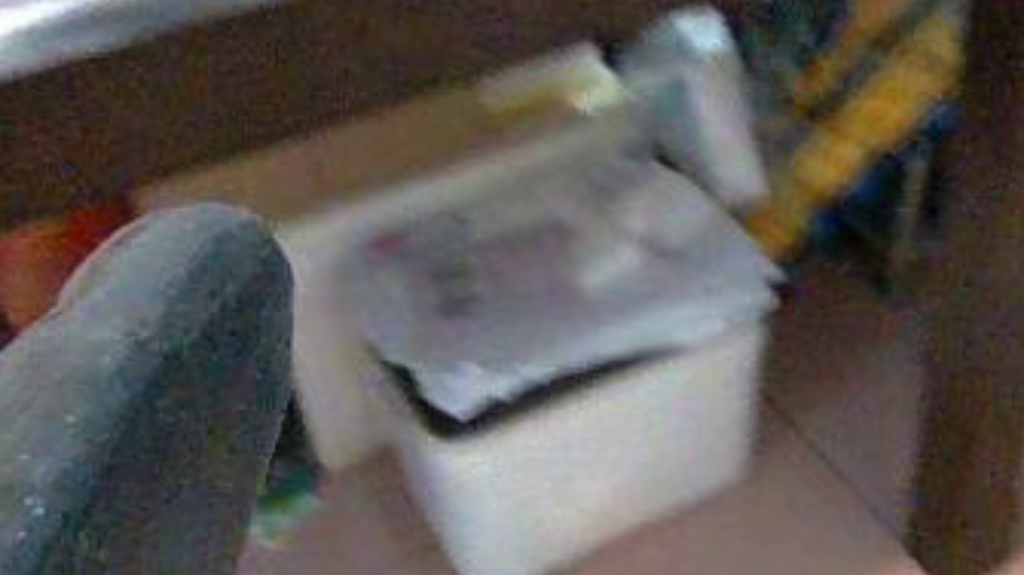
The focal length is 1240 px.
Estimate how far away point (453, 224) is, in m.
1.03
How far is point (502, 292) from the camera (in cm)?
96.8
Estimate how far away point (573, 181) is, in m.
1.07
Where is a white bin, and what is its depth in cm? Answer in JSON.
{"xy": [521, 497], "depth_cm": 102.2}
